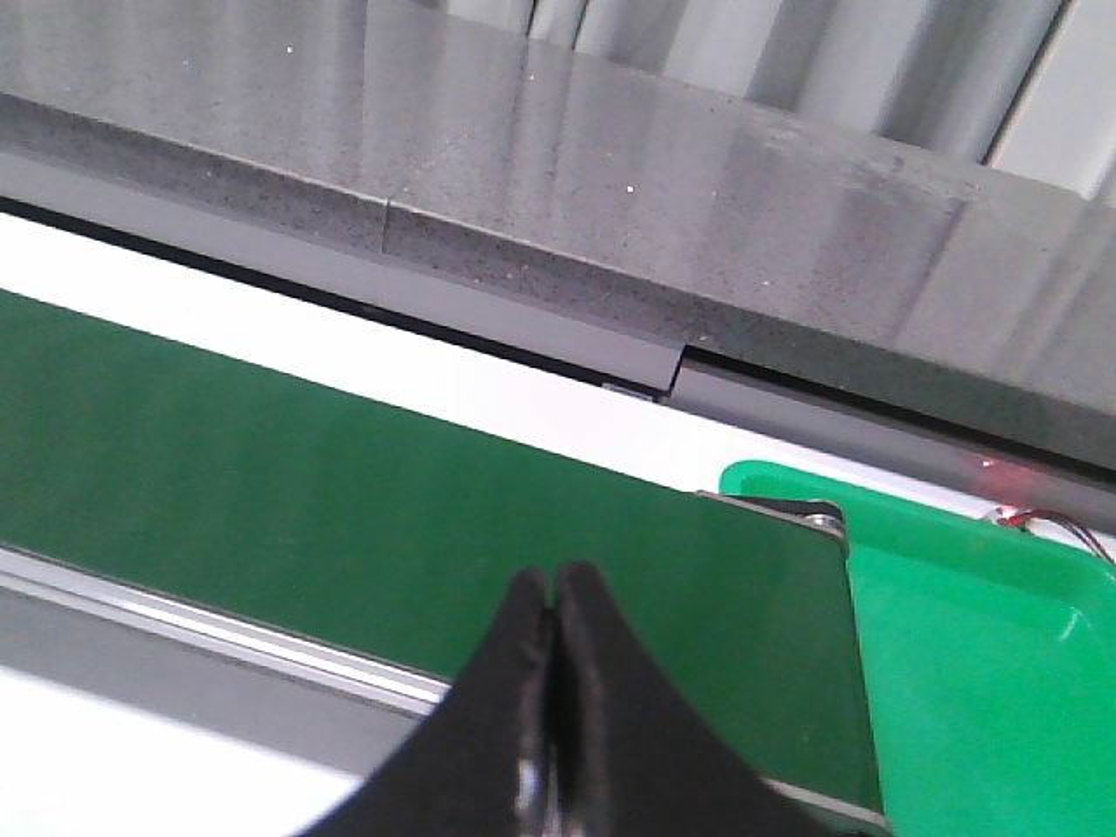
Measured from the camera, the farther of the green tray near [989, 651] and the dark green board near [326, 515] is the green tray.
